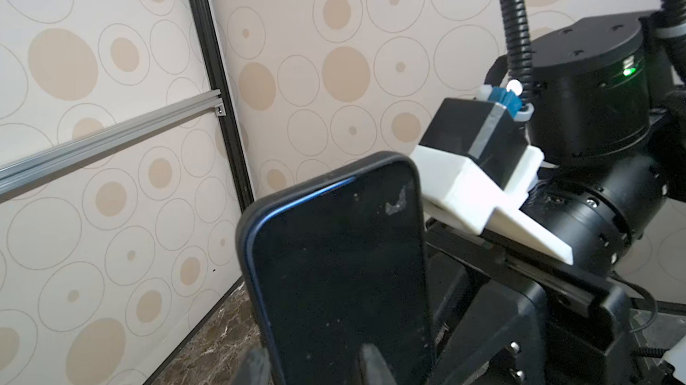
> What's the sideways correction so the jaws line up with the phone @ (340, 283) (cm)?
Right: 1.3 centimeters.
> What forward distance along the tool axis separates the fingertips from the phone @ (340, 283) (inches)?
1.5 inches.
